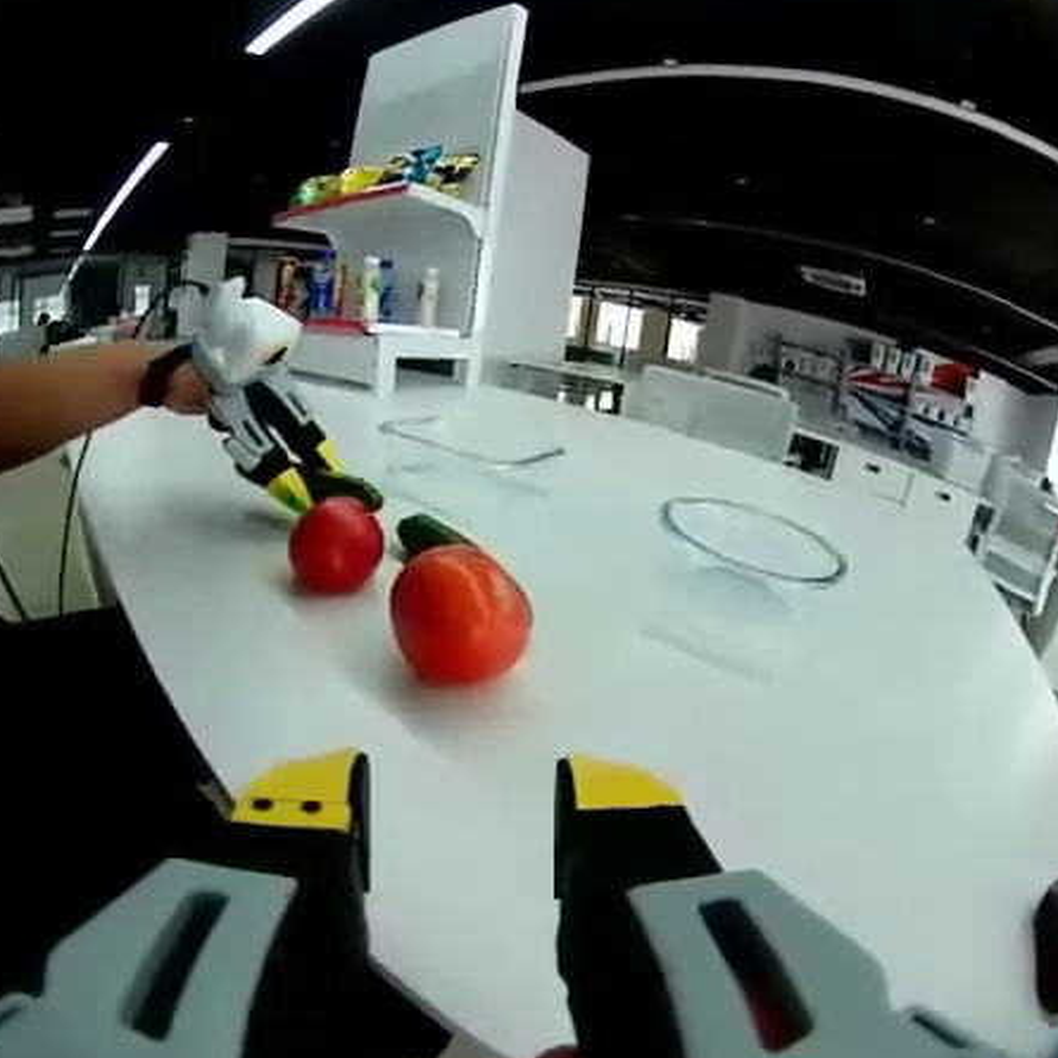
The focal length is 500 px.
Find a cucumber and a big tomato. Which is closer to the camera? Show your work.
Cucumber: pixel (422, 533), depth ≈ 40.0 cm
Big tomato: pixel (457, 609), depth ≈ 24.7 cm
Depths: 24.7 < 40.0
Closer to the camera: big tomato
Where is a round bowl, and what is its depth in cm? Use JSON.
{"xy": [742, 538], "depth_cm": 43.4}
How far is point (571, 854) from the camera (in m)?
0.071
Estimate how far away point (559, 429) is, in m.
1.014
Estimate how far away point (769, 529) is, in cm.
41.7
